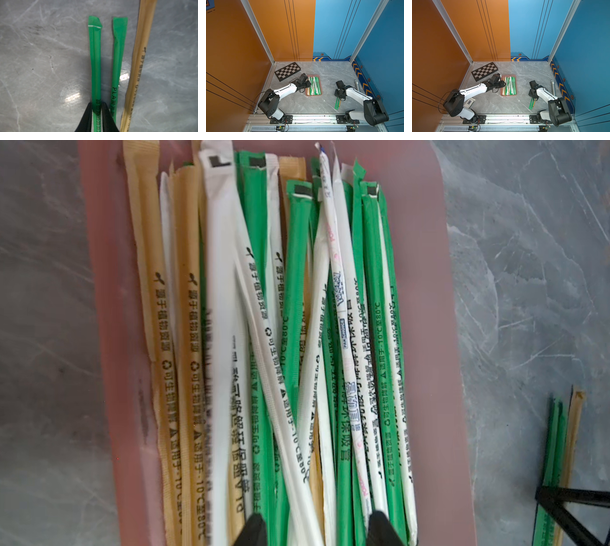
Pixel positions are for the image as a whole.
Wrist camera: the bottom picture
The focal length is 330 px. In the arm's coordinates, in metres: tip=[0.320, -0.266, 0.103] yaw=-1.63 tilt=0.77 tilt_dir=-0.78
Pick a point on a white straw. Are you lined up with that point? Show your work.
White straw: pixel (282, 413)
Spot straight below the gripper: (238, 469)
Offset right in the image ≈ 0.018 m
Offset up in the image ≈ 0.025 m
Image right, in the arm's axes = (cos(yaw), sin(yaw)) = (cos(-1.63), sin(-1.63)) = (-0.059, -0.998)
Image up, in the arm's axes = (-sin(yaw), cos(yaw)) = (0.998, -0.059)
Move = offset right × image right + offset up × image up = 0.018 × (-0.059, -0.998) + 0.025 × (0.998, -0.059) = (0.024, -0.019) m
Target = tip + move = (0.320, -0.266) + (0.024, -0.019) = (0.344, -0.285) m
Length of the move = √(0.024² + (-0.019)²) = 0.031 m
Lined up (within 0.02 m)? 0.031 ≥ 0.02, so no
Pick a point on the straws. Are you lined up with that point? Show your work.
Straws: pixel (292, 337)
Spot straight below the gripper: (238, 469)
Offset right in the image ≈ 0.026 m
Offset up in the image ≈ 0.061 m
Image right, in the arm's axes = (cos(yaw), sin(yaw)) = (cos(-1.63), sin(-1.63)) = (-0.059, -0.998)
Image up, in the arm's axes = (-sin(yaw), cos(yaw)) = (0.998, -0.059)
Move = offset right × image right + offset up × image up = 0.026 × (-0.059, -0.998) + 0.061 × (0.998, -0.059) = (0.059, -0.030) m
Target = tip + move = (0.320, -0.266) + (0.059, -0.030) = (0.379, -0.296) m
Length of the move = √(0.059² + (-0.030)²) = 0.066 m
Lined up (within 0.02 m)? 0.066 ≥ 0.02, so no
